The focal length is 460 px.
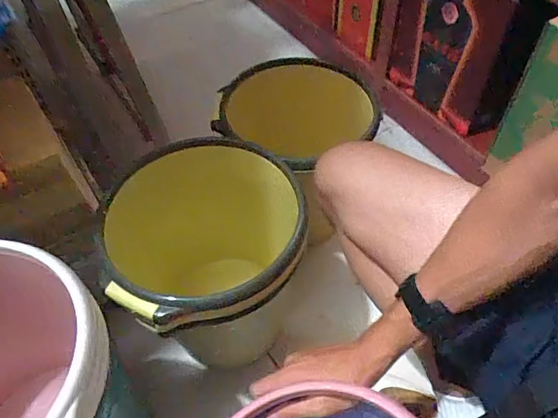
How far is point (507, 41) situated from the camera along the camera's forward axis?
815 millimetres

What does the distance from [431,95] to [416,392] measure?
2.052ft

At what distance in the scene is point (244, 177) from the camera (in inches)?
28.49

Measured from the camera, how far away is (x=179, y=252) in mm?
836

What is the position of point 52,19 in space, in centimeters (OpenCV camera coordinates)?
(-37.3, -31.4, 79.5)

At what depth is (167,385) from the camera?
29.55 inches

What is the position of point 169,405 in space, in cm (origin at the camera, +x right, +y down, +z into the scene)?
(-17.3, 31.1, 74.8)

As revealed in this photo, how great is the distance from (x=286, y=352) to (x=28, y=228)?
445 millimetres

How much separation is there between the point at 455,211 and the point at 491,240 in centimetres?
12.9

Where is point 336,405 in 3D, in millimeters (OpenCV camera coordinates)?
(58, 198, 462)

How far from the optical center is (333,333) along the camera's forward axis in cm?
83.0

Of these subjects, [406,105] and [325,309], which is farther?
[406,105]

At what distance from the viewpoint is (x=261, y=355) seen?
0.806 meters

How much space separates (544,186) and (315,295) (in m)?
0.542

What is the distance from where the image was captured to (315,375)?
0.472 meters

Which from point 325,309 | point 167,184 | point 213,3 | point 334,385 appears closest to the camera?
point 334,385

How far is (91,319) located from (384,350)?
0.949 feet

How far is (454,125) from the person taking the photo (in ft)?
3.205

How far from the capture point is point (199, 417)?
76.1 cm

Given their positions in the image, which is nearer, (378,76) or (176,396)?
(176,396)

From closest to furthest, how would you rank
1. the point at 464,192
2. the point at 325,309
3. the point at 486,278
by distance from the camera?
1. the point at 486,278
2. the point at 464,192
3. the point at 325,309

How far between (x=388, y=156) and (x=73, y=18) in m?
0.570

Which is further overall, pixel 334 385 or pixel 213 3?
pixel 213 3
